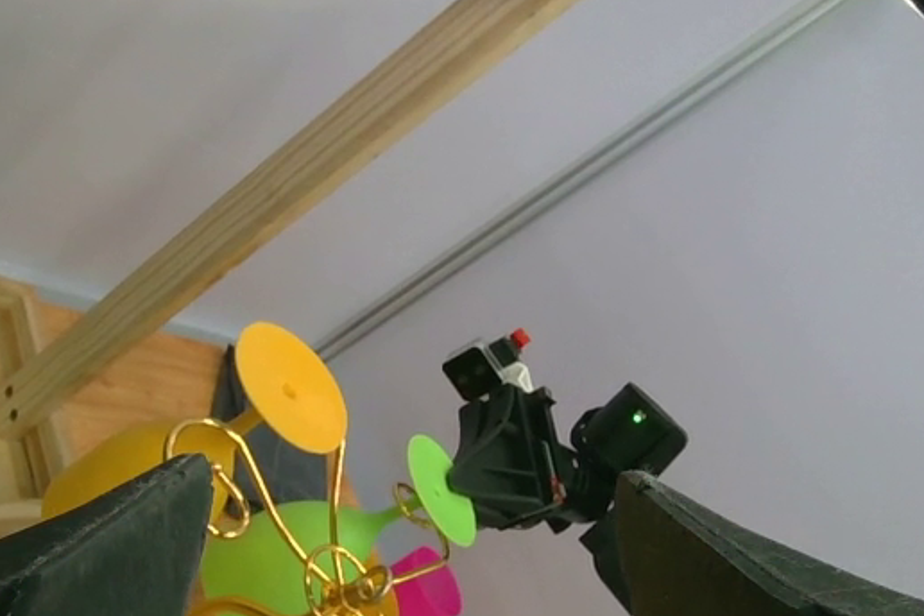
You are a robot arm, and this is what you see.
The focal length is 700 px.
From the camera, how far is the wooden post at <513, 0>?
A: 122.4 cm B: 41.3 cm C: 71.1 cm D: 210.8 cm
B: 41.3 cm

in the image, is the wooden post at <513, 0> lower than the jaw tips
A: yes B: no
B: no

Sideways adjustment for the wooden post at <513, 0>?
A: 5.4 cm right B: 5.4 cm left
A: 5.4 cm right

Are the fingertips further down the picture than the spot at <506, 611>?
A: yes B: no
B: no

